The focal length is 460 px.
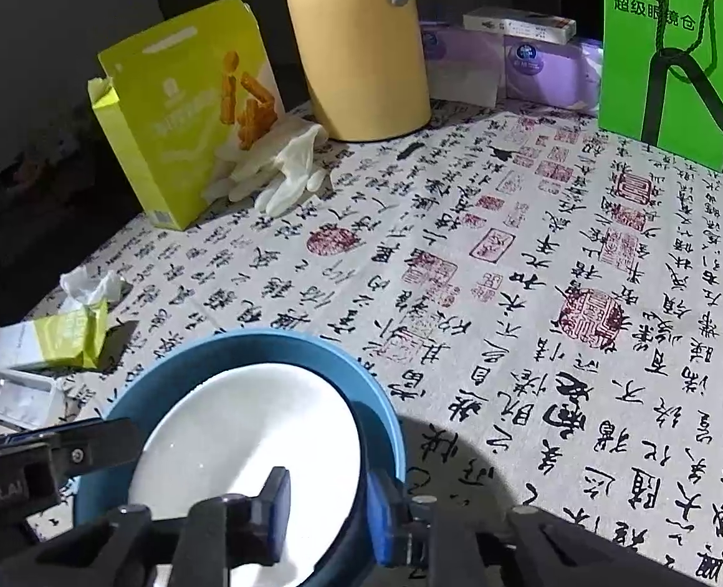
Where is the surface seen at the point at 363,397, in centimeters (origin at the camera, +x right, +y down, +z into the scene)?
(0.1, 4.1, 18.0)

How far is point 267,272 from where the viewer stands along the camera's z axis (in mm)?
375

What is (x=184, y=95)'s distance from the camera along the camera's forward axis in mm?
405

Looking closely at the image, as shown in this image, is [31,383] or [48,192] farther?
[48,192]

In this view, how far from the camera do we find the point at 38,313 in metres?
0.397

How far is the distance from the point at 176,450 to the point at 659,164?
20.75 inches

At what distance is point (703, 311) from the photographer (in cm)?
28.5

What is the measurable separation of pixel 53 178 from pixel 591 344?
6.397 ft

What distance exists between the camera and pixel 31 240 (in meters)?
1.552

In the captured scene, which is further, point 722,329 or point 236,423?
point 722,329

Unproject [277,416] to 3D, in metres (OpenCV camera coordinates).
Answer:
(-0.033, 0.048, 0.177)

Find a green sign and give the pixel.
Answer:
[670, 38]

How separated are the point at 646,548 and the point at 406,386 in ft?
0.562

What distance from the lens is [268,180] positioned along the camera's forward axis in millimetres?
468

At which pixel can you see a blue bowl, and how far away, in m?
(265, 343), 0.224 m

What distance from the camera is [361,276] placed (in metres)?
0.353

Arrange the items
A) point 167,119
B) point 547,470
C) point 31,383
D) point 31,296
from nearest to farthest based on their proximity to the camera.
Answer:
point 547,470 → point 31,383 → point 167,119 → point 31,296

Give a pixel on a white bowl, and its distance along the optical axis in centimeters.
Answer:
(253, 437), 18.0 centimeters

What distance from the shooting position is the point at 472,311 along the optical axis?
1.028 ft

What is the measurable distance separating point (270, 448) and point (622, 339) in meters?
0.240
